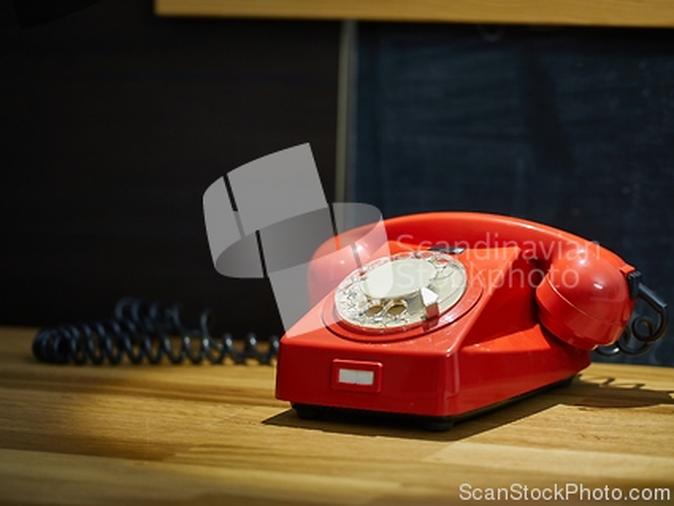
**How far does the vintage red telephone at <457, 318> lie from the point of view of this shot? Measure in meters. Use a full sentence.**
The camera depth at the vintage red telephone at <457, 318> is 0.877m.

**distance from camera to the handset earpiece at <584, 299>? Measure in meters. Use a full sentence.**
From the viewpoint of this photo, the handset earpiece at <584, 299> is 0.904m away.

**Who's farther from the camera here, the coiled telephone cord at <145, 340> or the telephone base? Use a full sentence.**
Checking the coiled telephone cord at <145, 340> against the telephone base, the farther from the camera turns out to be the coiled telephone cord.

